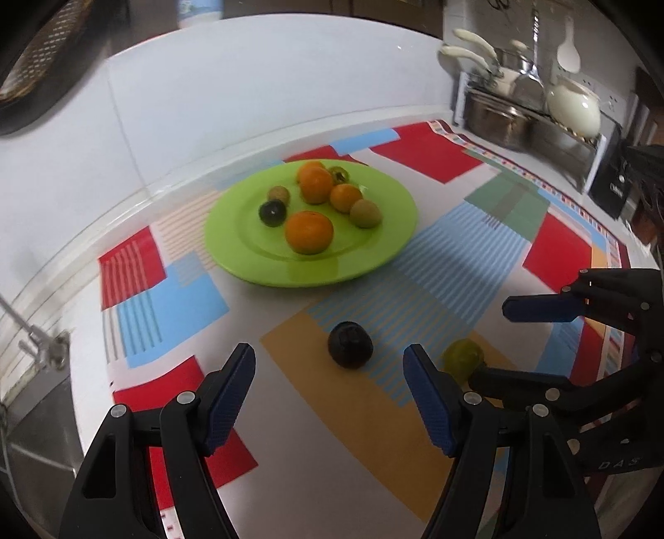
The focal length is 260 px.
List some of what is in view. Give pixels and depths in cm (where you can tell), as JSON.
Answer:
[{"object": "dark round fruit", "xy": [350, 344], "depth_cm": 14.8}, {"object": "white kettle", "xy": [574, 110]}, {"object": "green plate", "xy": [248, 253], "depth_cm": 21.9}, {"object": "green round fruit", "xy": [463, 356], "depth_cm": 13.8}]

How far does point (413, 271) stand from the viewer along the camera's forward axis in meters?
0.212

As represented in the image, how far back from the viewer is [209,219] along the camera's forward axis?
0.245 meters

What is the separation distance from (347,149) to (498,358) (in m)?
0.360

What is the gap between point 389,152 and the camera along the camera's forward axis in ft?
1.239

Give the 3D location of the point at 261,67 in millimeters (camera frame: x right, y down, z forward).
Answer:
(-87, -277, 234)

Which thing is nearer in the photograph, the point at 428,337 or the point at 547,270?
the point at 428,337

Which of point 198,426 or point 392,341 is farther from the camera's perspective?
point 392,341

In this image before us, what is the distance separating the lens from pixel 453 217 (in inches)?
10.30

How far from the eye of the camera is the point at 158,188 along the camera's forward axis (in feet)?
0.838

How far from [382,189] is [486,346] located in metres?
0.201

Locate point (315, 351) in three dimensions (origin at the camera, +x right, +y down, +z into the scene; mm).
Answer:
(-9, 48, 171)

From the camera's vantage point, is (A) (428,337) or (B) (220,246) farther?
(B) (220,246)

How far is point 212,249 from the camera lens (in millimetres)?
214

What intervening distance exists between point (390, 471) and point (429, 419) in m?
0.072

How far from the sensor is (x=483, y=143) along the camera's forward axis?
0.460 metres

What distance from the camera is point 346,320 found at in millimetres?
186

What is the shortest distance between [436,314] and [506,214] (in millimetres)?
207
